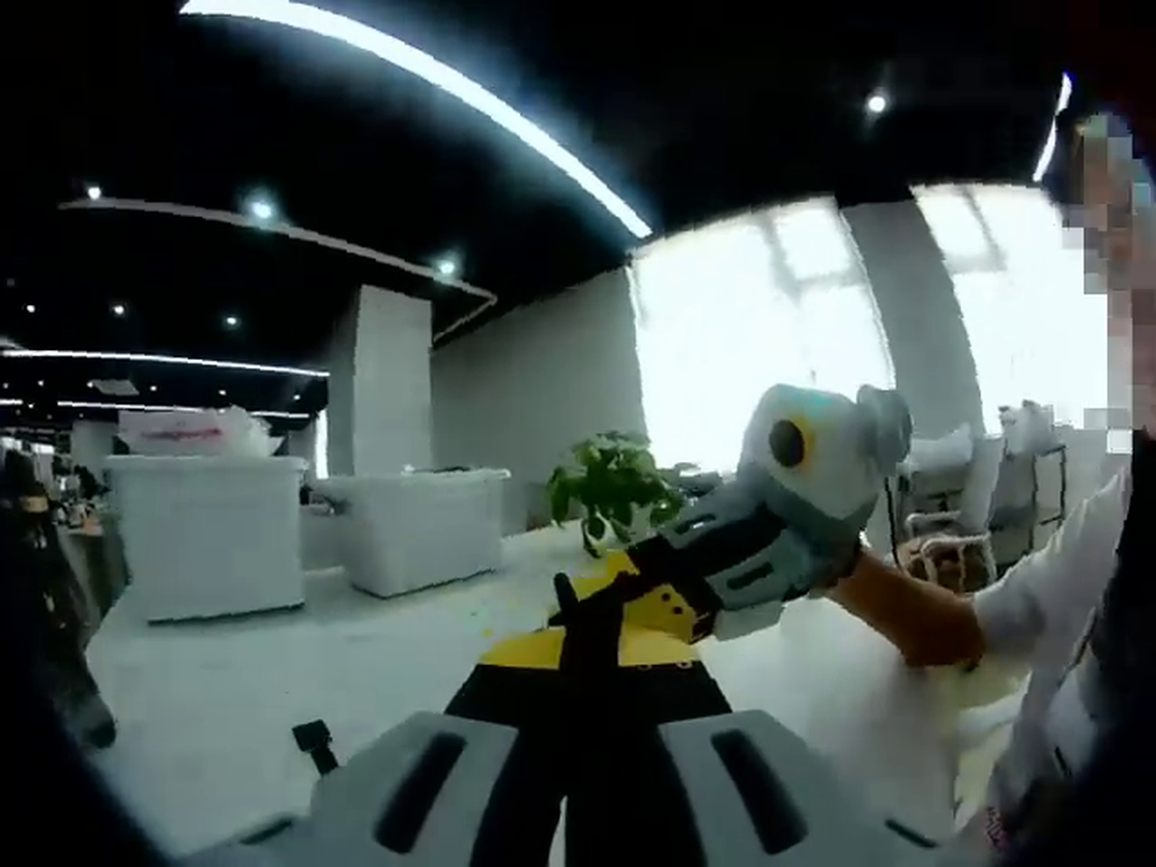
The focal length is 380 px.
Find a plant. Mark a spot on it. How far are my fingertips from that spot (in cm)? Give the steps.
Where the fingertips would meet: pixel (583, 587), depth ≈ 12.4 cm
Plant: pixel (616, 479), depth ≈ 96.2 cm
Ahead = object depth - fingertip depth = 96.2 - 12.4 = 83.8 cm
Right of the fingertips ≈ 6.7 cm
Down from the fingertips ≈ 4.7 cm
Straight-line distance = √(ahead² + right² + down²) = √(83.8² + 6.7² + 4.7²) = 84.2 cm
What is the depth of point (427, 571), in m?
0.688
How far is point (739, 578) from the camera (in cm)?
15.2
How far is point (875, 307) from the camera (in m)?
1.917
